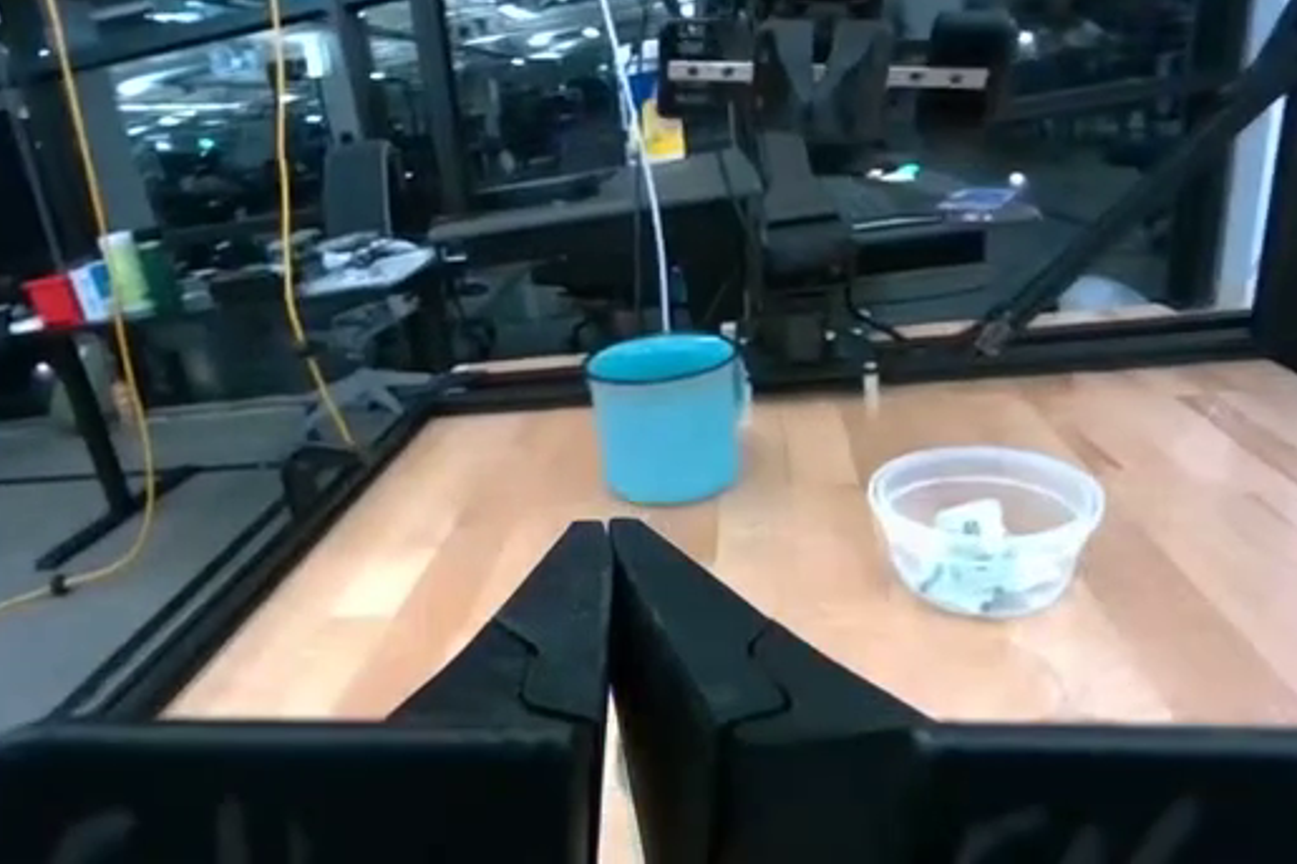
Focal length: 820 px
Relative to the camera, the teal mug at column 671, row 416 sits at a depth of 53.7 centimetres.
Width-wise, the teal mug at column 671, row 416 comes in at 10.3 centimetres.
